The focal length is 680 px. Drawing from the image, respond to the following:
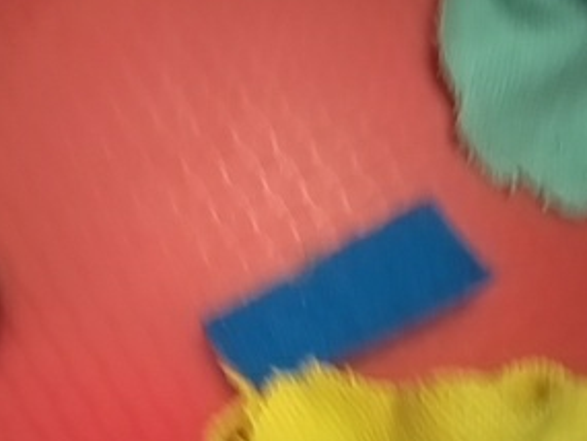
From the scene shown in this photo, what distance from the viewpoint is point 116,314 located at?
185 mm

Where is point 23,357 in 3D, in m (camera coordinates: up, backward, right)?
(-0.037, -0.181, -0.075)

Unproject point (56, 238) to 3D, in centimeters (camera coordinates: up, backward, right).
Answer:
(-0.4, -18.9, -6.7)

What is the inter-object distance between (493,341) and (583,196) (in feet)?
0.16

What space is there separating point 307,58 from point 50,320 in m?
0.10

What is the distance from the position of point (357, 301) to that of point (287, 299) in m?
0.02

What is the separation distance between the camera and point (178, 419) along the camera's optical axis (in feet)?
0.59

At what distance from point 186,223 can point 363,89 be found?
0.06m

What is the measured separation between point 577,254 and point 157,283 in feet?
0.39

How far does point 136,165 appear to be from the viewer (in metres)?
0.20

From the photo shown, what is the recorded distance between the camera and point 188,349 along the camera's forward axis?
0.18m

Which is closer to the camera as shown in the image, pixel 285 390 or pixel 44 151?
pixel 285 390

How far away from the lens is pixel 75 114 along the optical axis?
0.20 metres

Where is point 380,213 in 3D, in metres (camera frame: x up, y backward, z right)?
(0.002, -0.195, 0.024)

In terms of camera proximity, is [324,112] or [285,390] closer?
[285,390]

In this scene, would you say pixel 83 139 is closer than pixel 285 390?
No

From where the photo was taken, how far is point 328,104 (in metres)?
0.20

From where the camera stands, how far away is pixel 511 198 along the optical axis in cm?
19.7

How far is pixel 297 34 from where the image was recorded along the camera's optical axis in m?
0.21

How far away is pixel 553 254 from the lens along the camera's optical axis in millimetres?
195

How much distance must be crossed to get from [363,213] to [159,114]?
0.07 m
